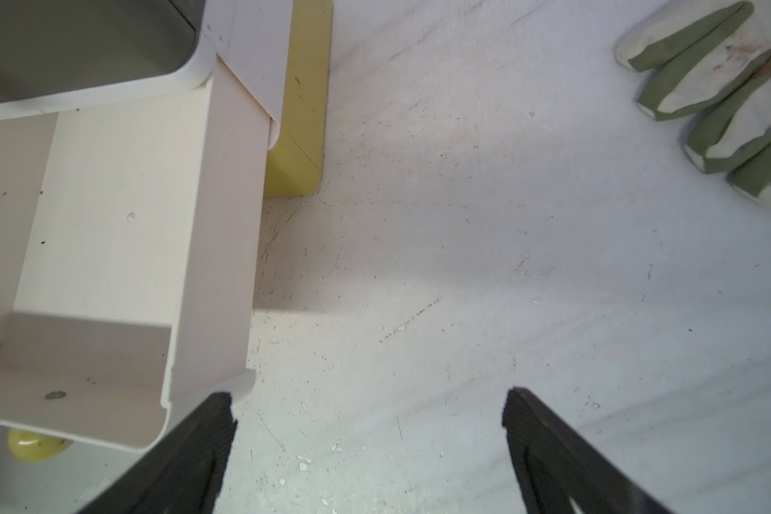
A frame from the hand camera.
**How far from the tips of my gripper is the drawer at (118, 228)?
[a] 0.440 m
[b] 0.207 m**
b

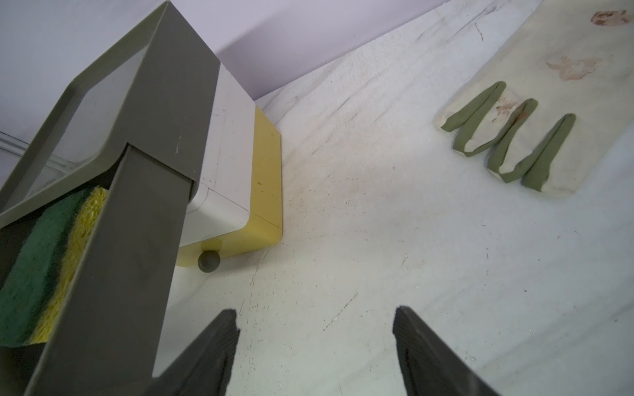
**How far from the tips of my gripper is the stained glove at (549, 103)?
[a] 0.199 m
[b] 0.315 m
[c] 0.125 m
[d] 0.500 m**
b

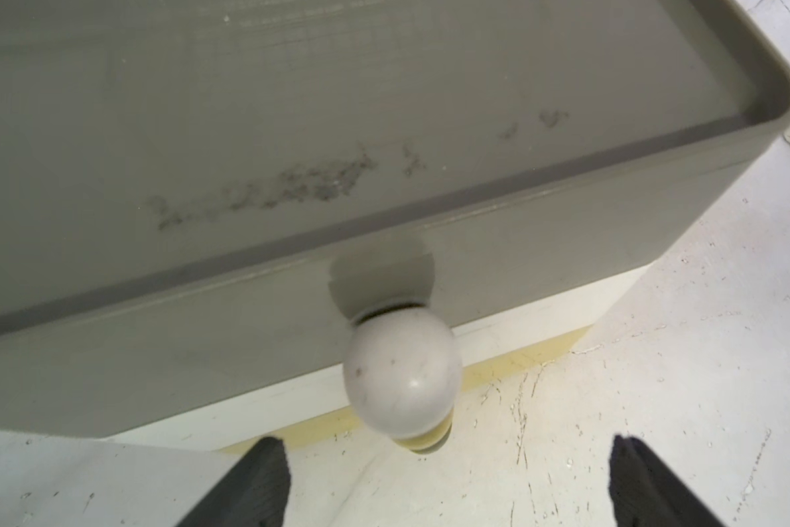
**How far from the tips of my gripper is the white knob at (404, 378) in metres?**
0.019 m

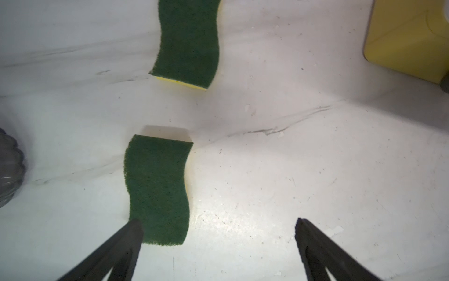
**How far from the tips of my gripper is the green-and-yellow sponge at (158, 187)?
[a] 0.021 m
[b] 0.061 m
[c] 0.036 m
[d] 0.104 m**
d

